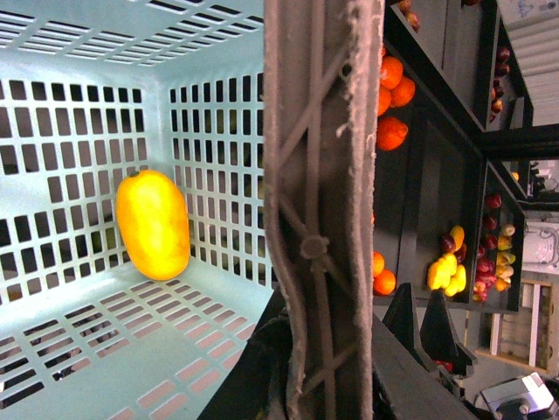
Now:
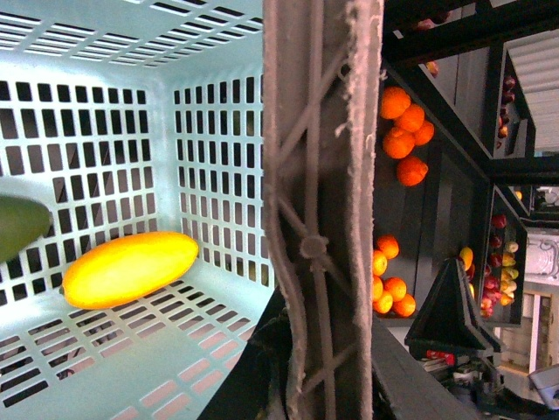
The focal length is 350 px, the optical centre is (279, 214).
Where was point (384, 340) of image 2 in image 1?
on the gripper
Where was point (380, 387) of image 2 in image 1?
on the gripper
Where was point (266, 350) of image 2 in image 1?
on the gripper
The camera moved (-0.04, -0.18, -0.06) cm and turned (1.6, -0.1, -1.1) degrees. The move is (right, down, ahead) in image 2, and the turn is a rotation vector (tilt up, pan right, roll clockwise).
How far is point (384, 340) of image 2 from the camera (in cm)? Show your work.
Same point in image 1: it moves with the camera, so can't triangulate
Depth ~ 7.7 cm
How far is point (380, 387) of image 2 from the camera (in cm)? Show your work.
Same point in image 1: it moves with the camera, so can't triangulate
Depth ~ 6.7 cm
